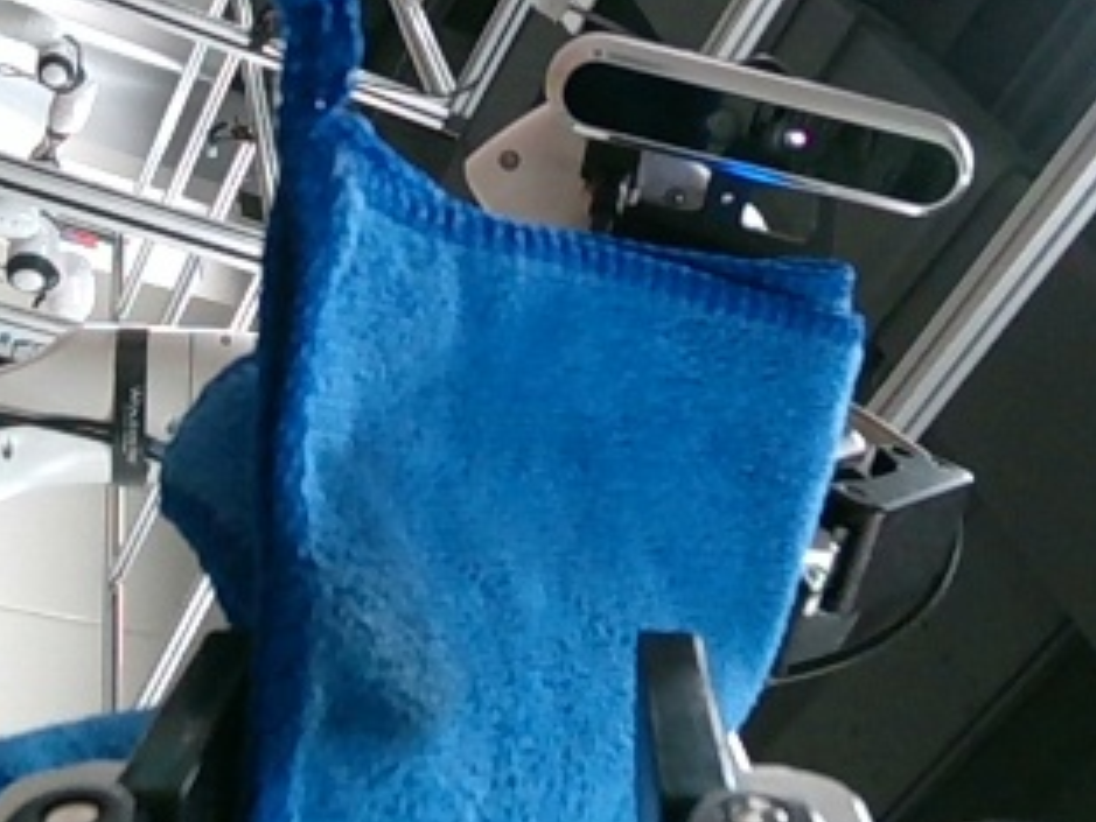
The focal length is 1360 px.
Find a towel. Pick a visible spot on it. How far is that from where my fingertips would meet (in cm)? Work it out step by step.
Where the fingertips would meet: pixel (450, 758), depth ≈ 16.4 cm
Towel: pixel (505, 449), depth ≈ 16.3 cm
Ahead = object depth − fingertip depth = 16.3 − 16.4 = -0.1 cm
Right of the fingertips ≈ 0.7 cm
Down from the fingertips ≈ -3.8 cm
Distance = √(ahead² + right² + down²) = √((-0.1)² + 0.7² + (-3.8)²) = 3.9 cm
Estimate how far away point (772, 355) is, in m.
0.181
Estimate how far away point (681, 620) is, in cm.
17.1
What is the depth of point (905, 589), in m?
0.321
